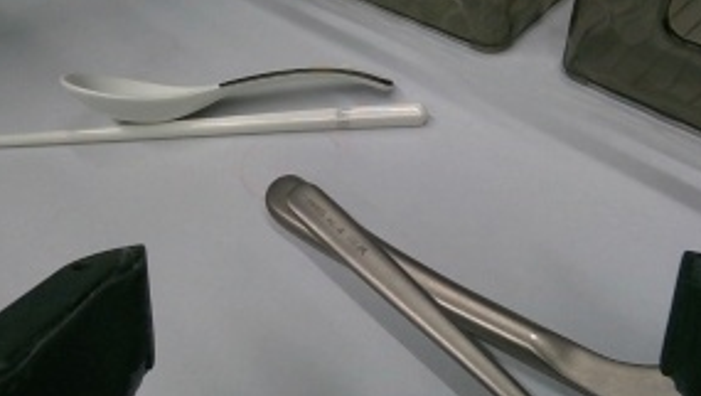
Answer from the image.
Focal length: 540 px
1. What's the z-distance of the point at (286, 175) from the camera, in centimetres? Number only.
19.6
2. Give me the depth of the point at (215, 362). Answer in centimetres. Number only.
15.7
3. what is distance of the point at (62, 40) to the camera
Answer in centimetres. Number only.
29.0
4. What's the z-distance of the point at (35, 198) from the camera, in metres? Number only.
0.215
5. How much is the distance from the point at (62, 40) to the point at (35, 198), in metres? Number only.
0.117
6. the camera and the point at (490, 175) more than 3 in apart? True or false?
True
